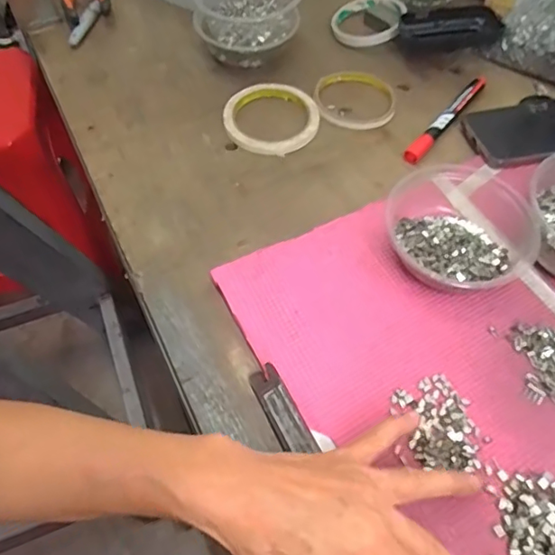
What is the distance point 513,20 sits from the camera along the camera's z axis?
589mm

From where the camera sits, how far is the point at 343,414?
0.400 metres

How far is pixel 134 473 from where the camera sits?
0.313 metres

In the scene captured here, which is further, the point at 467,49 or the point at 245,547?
the point at 467,49

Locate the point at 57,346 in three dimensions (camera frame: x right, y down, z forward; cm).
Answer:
(-48.2, 15.0, 121.3)

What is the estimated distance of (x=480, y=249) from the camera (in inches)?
17.75

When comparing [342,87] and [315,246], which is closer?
[315,246]

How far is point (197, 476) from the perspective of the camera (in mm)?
306

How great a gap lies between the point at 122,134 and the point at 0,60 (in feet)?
1.881

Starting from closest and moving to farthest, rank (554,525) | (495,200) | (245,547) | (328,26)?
(245,547) → (554,525) → (495,200) → (328,26)

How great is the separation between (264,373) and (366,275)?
11.8 centimetres

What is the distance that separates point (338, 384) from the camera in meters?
0.411

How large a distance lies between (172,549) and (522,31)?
951 mm

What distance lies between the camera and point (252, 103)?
0.577 meters

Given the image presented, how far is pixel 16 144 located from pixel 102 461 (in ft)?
2.523

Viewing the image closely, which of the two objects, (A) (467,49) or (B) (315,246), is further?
(A) (467,49)

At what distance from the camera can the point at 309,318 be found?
1.431 ft

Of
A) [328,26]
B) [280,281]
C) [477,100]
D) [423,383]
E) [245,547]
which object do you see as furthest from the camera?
[328,26]

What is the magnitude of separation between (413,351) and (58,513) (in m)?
0.261

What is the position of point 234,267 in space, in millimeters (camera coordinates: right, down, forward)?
(-36, -9, 455)

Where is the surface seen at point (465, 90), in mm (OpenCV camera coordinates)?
(197, -197, 577)

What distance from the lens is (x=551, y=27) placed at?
0.558 metres

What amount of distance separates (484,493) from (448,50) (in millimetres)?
460
